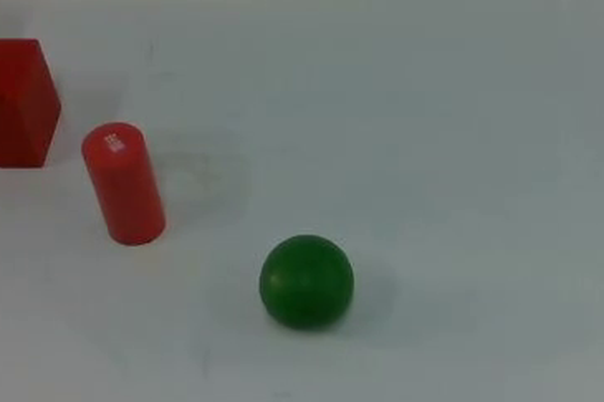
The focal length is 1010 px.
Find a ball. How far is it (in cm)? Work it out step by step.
Position in the image: (303, 282)
Edge pixels: (258, 282), (353, 282)
Apparent size = 353 - 258 = 95 px
True size ≈ 4.3 cm
Distance = focal length · true size / apparent size = 1010 · 4.3 / 95 = 45.7 cm
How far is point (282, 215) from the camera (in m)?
0.523
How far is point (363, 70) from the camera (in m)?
0.598
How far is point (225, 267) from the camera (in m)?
0.501
